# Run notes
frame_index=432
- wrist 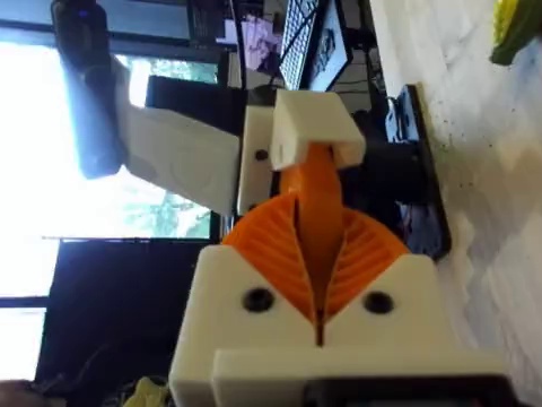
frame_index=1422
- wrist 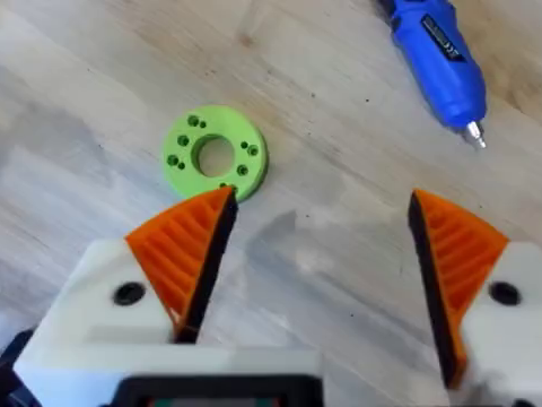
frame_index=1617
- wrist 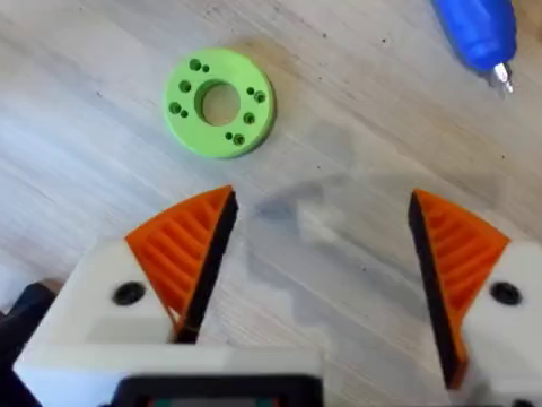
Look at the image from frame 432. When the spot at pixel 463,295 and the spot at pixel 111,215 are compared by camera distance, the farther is the spot at pixel 111,215.
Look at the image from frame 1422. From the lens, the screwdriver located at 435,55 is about 0.3 meters away.
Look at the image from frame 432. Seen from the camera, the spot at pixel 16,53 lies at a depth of 3.1 meters.
